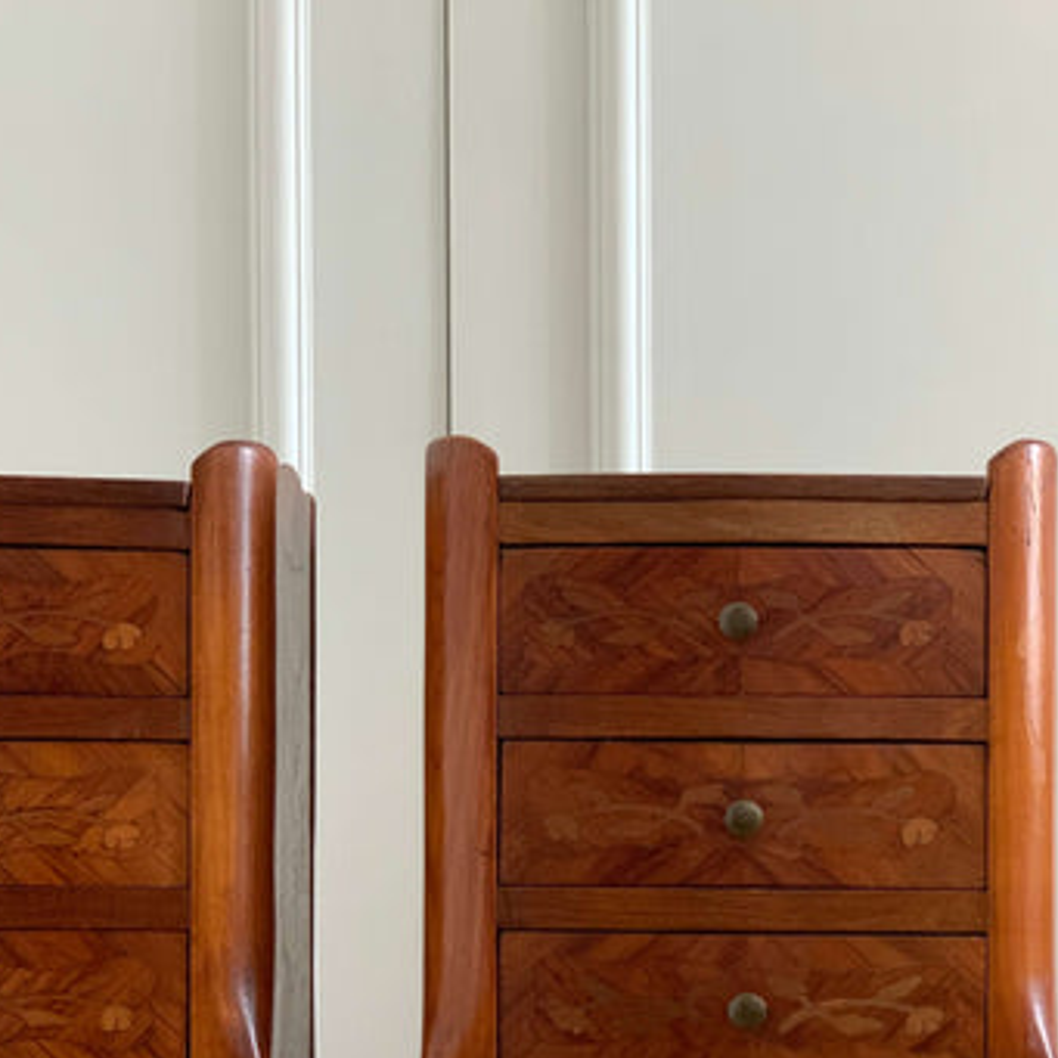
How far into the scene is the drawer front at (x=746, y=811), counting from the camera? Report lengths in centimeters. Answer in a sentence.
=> The distance between the lens and the drawer front at (x=746, y=811) is 144.2 cm.
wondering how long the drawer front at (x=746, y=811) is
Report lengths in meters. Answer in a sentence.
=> The physical length of the drawer front at (x=746, y=811) comes to roughly 0.220 m.
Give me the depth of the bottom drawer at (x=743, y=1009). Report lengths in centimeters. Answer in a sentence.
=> Seen from the camera, the bottom drawer at (x=743, y=1009) lies at a depth of 143.9 cm.
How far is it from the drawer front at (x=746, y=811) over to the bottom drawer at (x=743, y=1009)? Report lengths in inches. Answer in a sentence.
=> As the crow flies, the drawer front at (x=746, y=811) to the bottom drawer at (x=743, y=1009) is 3.6 in.
